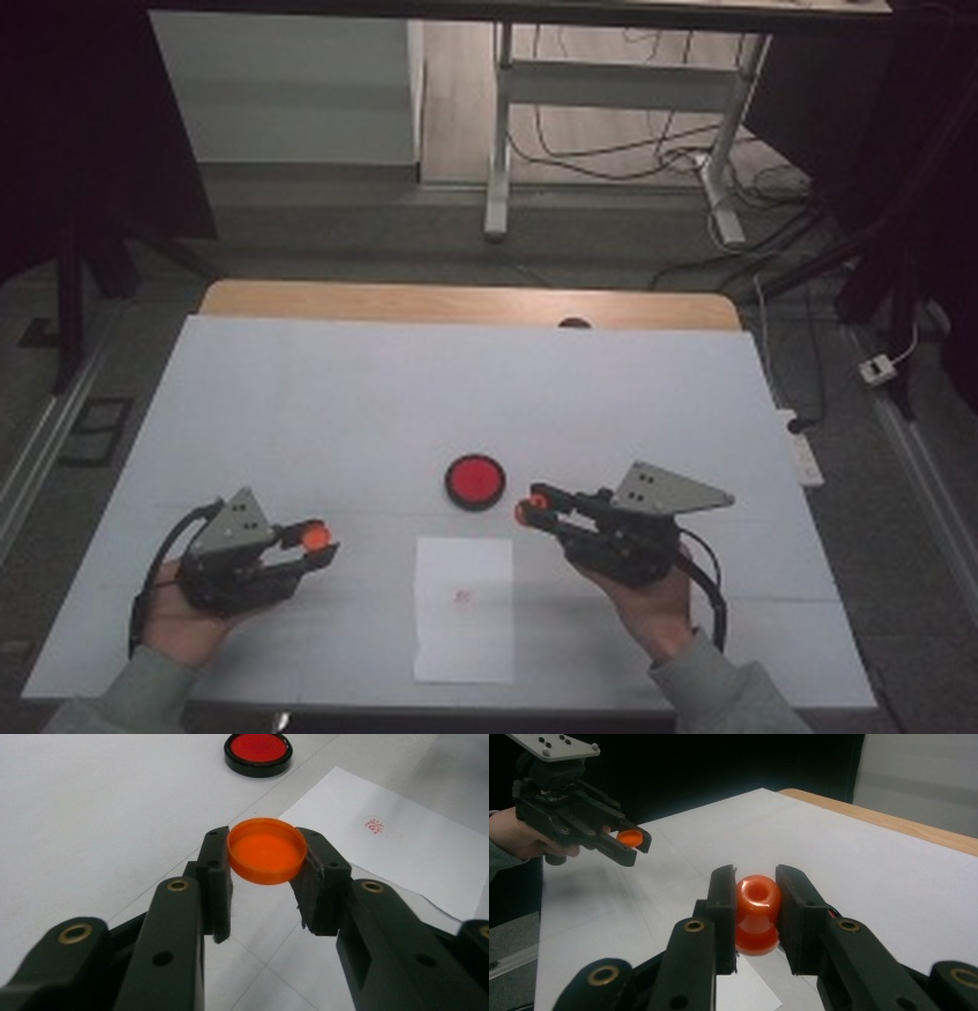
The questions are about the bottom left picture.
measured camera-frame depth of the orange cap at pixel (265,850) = 3.2 inches
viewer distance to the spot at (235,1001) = 5.3 inches
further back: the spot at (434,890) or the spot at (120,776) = the spot at (120,776)
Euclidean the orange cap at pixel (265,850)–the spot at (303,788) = 7.0 inches
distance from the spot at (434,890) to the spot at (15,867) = 11.8 inches
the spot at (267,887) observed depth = 6.9 inches
